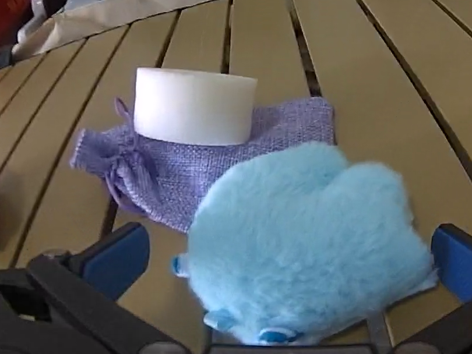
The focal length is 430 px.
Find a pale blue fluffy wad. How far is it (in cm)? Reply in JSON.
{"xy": [302, 244], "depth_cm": 13.0}
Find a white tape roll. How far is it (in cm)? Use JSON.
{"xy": [179, 105], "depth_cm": 19.2}
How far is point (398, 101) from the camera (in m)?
0.24
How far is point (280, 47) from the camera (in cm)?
33.2
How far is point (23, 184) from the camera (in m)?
0.25
